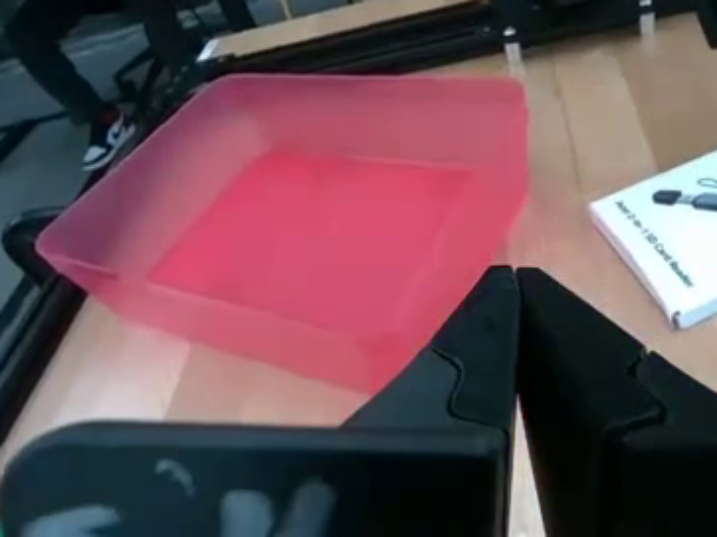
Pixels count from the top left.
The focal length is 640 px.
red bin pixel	[306, 228]
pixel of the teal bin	not in view
